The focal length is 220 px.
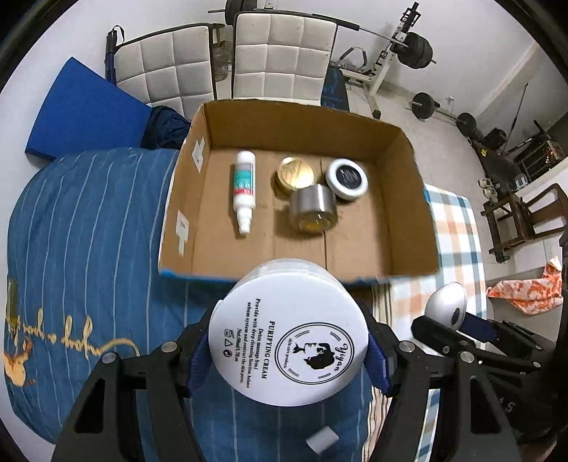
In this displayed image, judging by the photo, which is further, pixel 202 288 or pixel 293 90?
pixel 293 90

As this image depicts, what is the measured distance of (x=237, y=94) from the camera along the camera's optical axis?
33.57 inches

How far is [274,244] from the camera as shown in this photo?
1.098ft

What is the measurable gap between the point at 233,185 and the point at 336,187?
169 millimetres

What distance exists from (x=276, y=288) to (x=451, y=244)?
1.614 ft

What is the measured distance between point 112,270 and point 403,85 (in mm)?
2634

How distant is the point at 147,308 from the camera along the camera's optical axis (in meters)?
0.278

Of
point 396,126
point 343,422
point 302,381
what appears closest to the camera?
point 302,381

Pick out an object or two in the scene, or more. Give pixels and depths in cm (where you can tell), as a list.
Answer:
- gold-lidded jar [295,174]: 35.0 cm
- white spray bottle [243,191]: 32.1 cm
- cardboard box [412,229]: 30.4 cm
- blue mat [85,113]
- black-topped white tin [347,178]: 35.5 cm
- white purifying cream jar [287,332]: 8.0 cm

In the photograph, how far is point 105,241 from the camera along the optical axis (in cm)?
29.1

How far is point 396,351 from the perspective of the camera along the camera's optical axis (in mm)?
68

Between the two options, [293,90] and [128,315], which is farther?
[293,90]

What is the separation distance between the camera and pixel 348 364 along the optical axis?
0.081m

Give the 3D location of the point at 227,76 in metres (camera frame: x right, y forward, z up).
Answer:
(-0.486, 1.520, 1.327)

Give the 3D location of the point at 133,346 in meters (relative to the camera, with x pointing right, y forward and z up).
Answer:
(-0.236, 0.253, -0.176)

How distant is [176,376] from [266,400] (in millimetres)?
48

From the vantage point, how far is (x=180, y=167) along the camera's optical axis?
0.248 meters

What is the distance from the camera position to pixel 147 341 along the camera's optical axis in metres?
0.261
